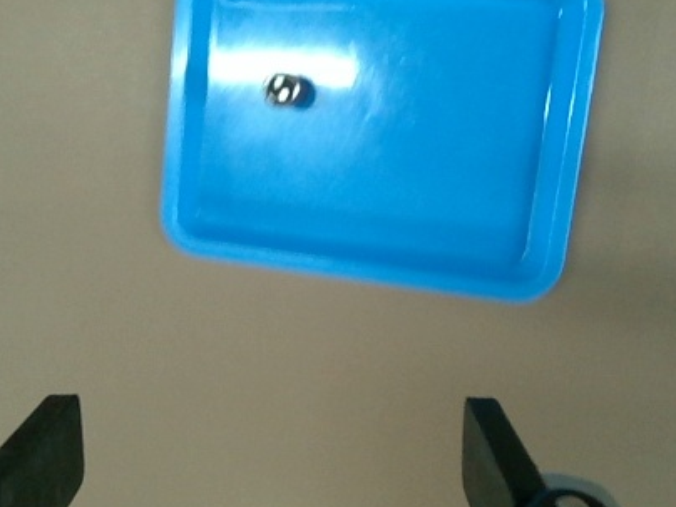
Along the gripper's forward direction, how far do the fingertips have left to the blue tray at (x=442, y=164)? 0.384 metres
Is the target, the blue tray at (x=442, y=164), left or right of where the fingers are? right
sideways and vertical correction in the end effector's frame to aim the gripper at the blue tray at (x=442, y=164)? right 0.118 metres, up 0.048 metres
